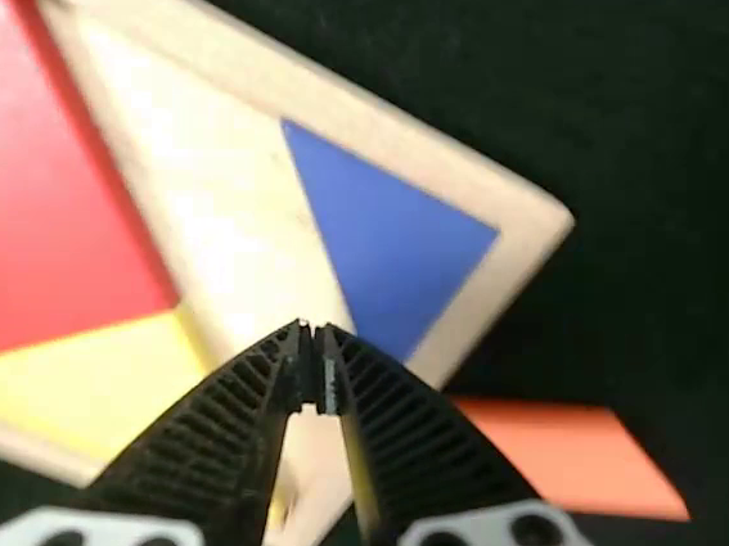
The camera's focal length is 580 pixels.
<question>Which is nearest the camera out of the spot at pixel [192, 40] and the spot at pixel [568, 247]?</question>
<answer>The nearer one is the spot at pixel [192, 40].</answer>
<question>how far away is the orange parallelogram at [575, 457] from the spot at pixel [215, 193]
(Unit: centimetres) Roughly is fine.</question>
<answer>Roughly 10 centimeters in a straight line.</answer>
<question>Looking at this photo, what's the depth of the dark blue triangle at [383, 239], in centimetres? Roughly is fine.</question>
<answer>The camera is 12 centimeters from the dark blue triangle at [383, 239].</answer>
